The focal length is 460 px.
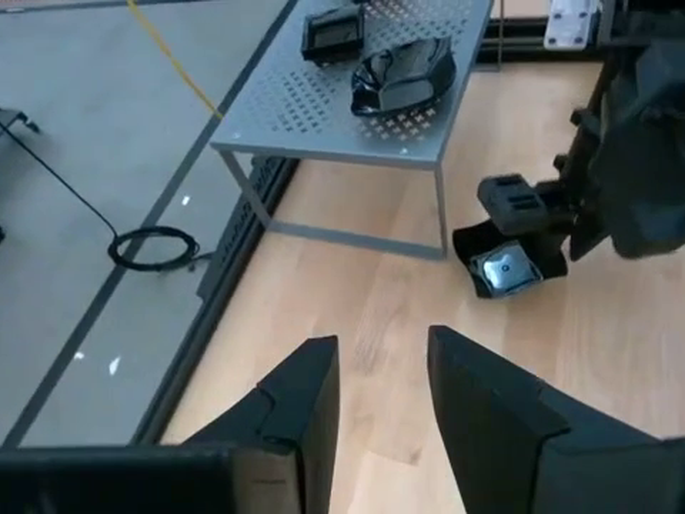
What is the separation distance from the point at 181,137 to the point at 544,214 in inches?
82.32

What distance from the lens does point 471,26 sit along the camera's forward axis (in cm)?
44.7

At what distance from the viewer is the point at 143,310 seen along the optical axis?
1.65 metres

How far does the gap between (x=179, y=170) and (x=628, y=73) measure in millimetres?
1993

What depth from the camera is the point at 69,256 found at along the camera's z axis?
191.6 centimetres

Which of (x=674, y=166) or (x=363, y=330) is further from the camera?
(x=363, y=330)

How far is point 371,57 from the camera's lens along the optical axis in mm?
404

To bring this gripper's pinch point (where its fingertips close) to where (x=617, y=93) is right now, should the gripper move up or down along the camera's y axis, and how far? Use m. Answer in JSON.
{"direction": "up", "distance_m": 0.114}

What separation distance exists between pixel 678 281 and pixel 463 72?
10.79 inches

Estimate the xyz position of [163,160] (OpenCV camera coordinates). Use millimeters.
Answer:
(-822, -442, 2103)

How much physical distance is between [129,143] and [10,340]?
3.411ft

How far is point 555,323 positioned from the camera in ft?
1.41

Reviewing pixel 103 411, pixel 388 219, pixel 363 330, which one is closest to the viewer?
pixel 363 330

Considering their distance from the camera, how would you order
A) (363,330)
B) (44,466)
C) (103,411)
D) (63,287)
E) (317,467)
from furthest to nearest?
(63,287) → (103,411) → (363,330) → (317,467) → (44,466)

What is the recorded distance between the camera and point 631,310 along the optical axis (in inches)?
16.52

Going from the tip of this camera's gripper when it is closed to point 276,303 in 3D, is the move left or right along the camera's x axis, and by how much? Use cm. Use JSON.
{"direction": "left", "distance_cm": 8.3}

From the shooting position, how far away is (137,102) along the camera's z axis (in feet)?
7.96

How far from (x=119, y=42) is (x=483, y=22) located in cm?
306.0

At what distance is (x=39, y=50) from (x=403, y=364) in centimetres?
368.6

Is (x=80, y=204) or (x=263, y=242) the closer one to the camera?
(x=263, y=242)

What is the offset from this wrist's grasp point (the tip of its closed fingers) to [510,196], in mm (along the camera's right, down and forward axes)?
(120, -67, 247)

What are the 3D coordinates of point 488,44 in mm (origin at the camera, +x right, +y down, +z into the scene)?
(203, -294, 643)

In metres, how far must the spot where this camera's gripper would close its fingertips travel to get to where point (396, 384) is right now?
0.34

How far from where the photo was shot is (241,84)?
2267 millimetres

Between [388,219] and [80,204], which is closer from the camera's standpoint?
[388,219]

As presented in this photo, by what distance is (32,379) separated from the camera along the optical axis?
1615 mm

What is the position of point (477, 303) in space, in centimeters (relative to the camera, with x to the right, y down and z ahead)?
(13.4, 4.6, 46.0)
